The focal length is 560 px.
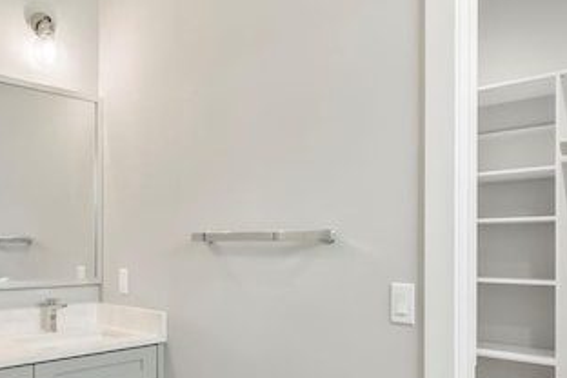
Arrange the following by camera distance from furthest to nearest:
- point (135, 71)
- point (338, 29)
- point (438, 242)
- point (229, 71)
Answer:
1. point (135, 71)
2. point (229, 71)
3. point (338, 29)
4. point (438, 242)

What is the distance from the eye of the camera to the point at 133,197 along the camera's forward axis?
2639mm

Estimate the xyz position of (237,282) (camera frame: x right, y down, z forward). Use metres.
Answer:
(-0.18, 0.37, 2.15)

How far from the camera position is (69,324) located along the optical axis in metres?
2.64

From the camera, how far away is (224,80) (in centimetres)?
226

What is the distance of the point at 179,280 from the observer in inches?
94.1

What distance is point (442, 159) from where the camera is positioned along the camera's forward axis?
5.20 ft

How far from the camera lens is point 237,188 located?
2.18 m

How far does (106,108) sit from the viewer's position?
2846 millimetres

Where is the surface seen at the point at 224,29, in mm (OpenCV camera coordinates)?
(-239, -624, 2278)

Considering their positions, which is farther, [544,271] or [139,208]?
[544,271]

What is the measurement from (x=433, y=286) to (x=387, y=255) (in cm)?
19

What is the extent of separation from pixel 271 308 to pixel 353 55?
92 centimetres

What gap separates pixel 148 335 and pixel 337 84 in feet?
4.50

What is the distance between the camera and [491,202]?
11.1 ft

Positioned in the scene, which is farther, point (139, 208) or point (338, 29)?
point (139, 208)

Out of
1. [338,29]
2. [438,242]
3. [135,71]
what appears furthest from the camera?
[135,71]

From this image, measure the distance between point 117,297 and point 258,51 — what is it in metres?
1.38

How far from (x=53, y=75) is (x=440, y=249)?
208 cm

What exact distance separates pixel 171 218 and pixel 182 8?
2.98 ft

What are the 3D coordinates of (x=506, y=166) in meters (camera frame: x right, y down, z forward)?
(1.29, -0.12, 3.35)

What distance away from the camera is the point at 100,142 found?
2.83m
